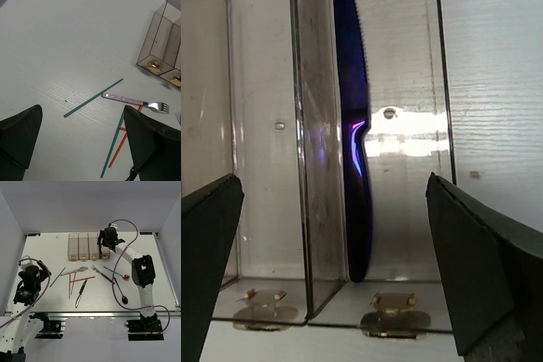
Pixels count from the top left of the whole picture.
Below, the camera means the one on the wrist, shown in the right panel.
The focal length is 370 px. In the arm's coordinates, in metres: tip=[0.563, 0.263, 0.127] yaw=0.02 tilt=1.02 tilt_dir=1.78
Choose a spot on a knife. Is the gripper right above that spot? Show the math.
Knife: pixel (354, 138)
Going straight down, the gripper lands at: (383, 183)
Gap right in the image ≈ -0.017 m
Gap up in the image ≈ 0.029 m
Image right, in the arm's axes = (cos(yaw), sin(yaw)) = (cos(0.02), sin(0.02)) = (1.000, 0.020)
Image up, in the arm's axes = (-sin(yaw), cos(yaw)) = (-0.020, 1.000)
Move = gap right × image right + gap up × image up = -0.017 × (1.000, 0.020) + 0.029 × (-0.020, 1.000) = (-0.018, 0.029) m
Goal = tip + move = (0.563, 0.263) + (-0.018, 0.029) = (0.545, 0.292) m
Distance to move = √((-0.018)² + 0.029²) = 0.034 m
Lined up (within 0.02 m)? 0.034 ≥ 0.02, so no
